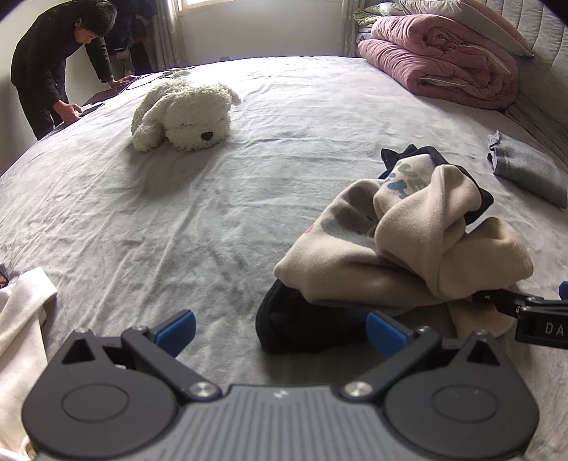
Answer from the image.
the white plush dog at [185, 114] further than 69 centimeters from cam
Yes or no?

no

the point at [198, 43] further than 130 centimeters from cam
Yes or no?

yes

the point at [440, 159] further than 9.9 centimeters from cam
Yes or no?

yes

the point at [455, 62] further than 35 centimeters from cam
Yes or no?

yes

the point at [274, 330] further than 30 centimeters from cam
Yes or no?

no

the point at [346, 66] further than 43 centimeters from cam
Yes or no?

yes

